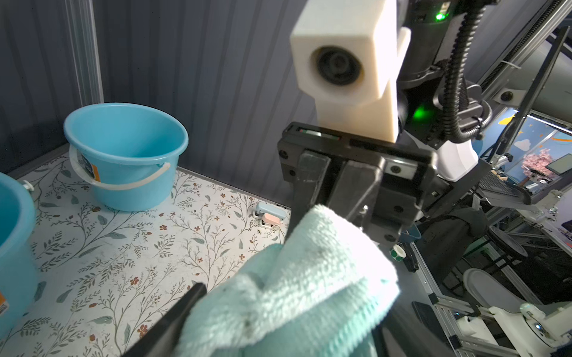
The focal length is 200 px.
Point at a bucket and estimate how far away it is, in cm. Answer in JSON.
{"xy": [128, 140], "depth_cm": 51.8}
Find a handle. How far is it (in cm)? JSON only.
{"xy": [126, 186], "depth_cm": 41.0}
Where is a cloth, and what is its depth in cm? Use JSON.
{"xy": [318, 278], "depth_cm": 6.5}
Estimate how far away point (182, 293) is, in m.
0.42
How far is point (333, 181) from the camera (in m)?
0.12
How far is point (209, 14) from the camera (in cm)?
48.6
